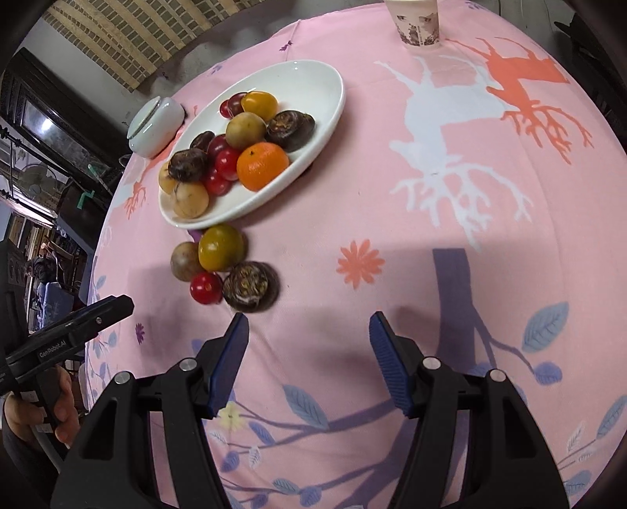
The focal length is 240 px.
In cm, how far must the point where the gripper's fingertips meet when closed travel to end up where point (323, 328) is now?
3.4

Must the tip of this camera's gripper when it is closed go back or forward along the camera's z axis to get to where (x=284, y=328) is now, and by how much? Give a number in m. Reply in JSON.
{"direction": "forward", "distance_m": 0.042}

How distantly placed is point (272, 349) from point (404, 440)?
0.116 m

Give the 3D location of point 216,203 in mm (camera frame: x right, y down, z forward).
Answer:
(-98, -55, 235)

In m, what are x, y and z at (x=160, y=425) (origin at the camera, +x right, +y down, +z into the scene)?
(-0.179, 0.201, 0.191)

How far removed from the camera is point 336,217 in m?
0.180

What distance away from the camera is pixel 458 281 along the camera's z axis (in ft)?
0.429

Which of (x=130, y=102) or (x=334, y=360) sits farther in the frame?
(x=130, y=102)

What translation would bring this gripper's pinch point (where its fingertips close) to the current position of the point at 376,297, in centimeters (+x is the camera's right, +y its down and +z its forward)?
(4.1, -1.0, 2.2)

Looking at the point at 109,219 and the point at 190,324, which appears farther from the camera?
the point at 109,219

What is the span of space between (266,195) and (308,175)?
4.8 centimetres

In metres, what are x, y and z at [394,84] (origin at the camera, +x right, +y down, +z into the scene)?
(0.089, -0.182, 0.196)

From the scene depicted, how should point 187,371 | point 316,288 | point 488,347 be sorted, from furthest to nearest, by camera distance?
point 316,288, point 488,347, point 187,371

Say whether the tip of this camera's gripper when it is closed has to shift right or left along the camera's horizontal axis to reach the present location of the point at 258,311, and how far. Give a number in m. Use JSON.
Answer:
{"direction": "left", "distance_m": 0.043}

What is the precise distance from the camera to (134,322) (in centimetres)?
25.8

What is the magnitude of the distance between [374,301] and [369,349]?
0.103 ft

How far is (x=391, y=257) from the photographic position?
0.506 feet

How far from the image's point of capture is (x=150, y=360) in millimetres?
226

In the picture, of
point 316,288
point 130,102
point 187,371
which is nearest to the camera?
point 187,371

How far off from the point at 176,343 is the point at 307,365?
153 millimetres

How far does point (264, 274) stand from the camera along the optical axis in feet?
0.576

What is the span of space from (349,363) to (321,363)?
0.020m

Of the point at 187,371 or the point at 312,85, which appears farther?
the point at 312,85

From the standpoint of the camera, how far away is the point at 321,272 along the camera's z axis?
0.173m

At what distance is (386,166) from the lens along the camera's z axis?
0.574 feet

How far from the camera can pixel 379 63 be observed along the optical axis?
0.704 ft

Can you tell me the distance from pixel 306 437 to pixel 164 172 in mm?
297
